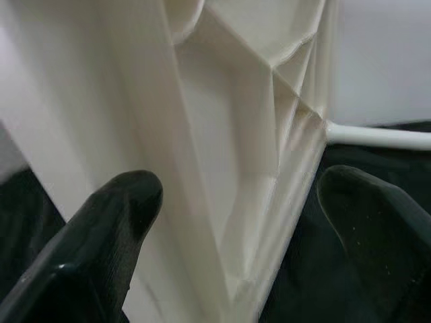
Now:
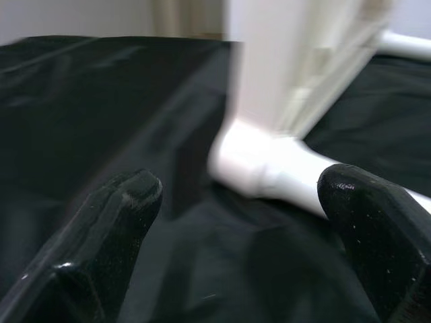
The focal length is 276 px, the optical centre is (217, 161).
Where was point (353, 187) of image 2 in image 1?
on the gripper
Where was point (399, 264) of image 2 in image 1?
on the gripper
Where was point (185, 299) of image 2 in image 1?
out of view
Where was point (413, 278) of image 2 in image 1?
on the gripper
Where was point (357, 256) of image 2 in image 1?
on the gripper
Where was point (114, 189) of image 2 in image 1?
on the gripper
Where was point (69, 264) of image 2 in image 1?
on the gripper
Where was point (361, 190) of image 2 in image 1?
on the gripper
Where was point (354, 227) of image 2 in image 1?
on the gripper
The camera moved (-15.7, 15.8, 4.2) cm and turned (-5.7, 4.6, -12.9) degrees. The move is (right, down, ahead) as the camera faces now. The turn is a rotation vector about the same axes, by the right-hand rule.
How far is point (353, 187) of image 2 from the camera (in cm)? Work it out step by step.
Same point in image 1: it moves with the camera, so can't triangulate
Depth ~ 8.0 cm
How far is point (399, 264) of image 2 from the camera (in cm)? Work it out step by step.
Same point in image 1: it moves with the camera, so can't triangulate
Depth ~ 6.3 cm
